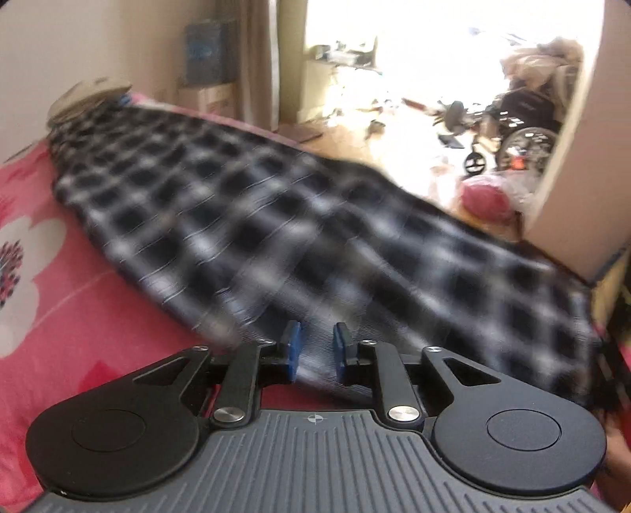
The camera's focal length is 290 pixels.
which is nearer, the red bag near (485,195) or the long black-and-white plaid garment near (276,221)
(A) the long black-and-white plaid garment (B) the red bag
(A) the long black-and-white plaid garment
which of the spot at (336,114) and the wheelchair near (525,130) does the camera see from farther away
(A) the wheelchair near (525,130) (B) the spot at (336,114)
(B) the spot at (336,114)
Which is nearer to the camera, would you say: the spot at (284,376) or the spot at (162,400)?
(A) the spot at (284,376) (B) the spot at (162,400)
(B) the spot at (162,400)
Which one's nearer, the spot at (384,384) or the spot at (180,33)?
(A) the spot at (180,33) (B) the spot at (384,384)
(B) the spot at (384,384)
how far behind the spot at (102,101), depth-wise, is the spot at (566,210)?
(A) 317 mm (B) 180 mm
(A) 317 mm
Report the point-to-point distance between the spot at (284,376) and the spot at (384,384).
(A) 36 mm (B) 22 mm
(A) 36 mm
